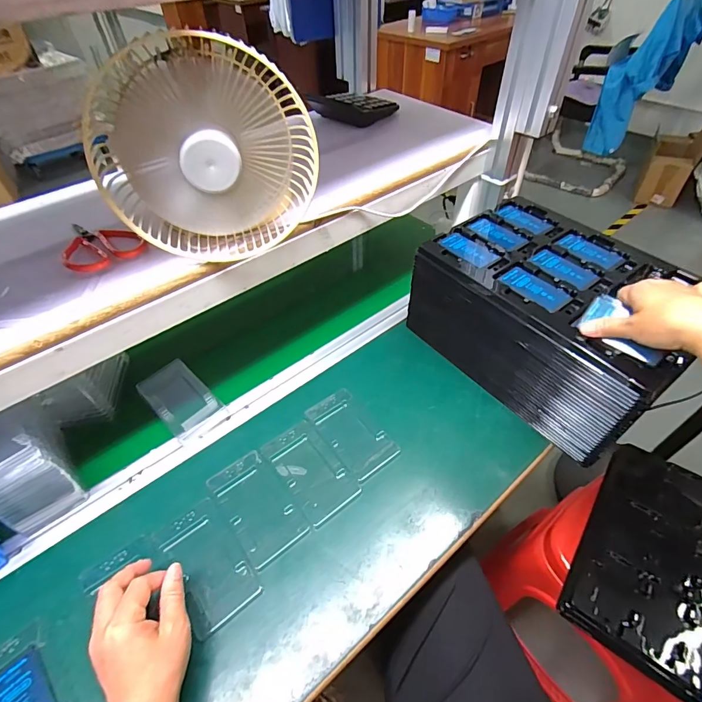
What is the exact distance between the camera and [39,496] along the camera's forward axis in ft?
1.52

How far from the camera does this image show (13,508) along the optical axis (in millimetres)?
444

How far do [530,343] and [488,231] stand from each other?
0.20 metres

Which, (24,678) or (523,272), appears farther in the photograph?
(523,272)

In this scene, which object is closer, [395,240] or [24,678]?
[24,678]

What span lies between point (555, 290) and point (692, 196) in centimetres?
242.1

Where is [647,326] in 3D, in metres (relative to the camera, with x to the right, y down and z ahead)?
(0.284, -0.023, 0.386)

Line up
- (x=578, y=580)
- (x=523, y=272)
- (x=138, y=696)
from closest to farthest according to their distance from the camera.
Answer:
1. (x=138, y=696)
2. (x=523, y=272)
3. (x=578, y=580)

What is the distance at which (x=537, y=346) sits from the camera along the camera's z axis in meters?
0.49

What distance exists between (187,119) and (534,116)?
1.552 feet

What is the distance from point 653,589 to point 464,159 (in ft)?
2.31

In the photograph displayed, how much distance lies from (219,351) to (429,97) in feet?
7.37

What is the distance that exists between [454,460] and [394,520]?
4.40 inches

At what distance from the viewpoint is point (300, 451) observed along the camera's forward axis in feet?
1.74

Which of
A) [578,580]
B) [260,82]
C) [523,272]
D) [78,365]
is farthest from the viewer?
[578,580]

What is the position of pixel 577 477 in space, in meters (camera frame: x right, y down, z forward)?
(0.652, 0.363, 1.161)

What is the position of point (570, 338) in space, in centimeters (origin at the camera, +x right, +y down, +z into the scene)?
(25.2, -1.4, 46.2)

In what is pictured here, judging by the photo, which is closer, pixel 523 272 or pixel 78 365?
pixel 78 365

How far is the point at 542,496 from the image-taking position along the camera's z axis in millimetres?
1225

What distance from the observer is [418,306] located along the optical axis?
2.108 feet

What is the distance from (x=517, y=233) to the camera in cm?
59.5

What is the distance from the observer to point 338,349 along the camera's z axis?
0.67m

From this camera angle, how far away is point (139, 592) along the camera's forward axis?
14.29 inches
